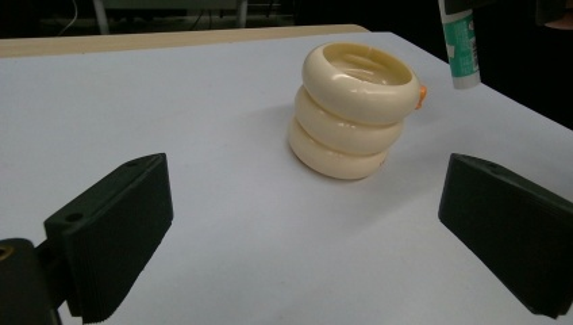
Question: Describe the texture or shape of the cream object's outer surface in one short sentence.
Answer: Its outside is glossy and formed of three thick, rounded rings stacked on top of each other.

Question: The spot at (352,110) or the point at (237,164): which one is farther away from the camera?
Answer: I'd go with the point at (237,164).

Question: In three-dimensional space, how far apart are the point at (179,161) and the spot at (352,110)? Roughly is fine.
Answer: Approximately 16cm.

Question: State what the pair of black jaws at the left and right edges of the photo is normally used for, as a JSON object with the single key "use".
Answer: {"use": "gripping and holding objects"}

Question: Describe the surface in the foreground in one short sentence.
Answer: It is a plain, smooth white tabletop.

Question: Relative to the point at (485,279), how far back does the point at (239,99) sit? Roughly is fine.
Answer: That's about 12cm.

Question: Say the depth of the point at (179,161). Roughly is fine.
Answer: It's roughly 26cm from the lens.

